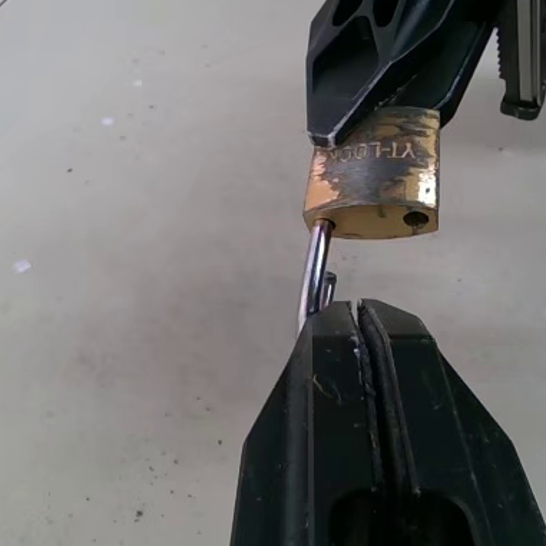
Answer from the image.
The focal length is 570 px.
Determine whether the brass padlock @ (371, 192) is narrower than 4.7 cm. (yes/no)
Yes
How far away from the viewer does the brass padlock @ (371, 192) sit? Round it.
10 cm
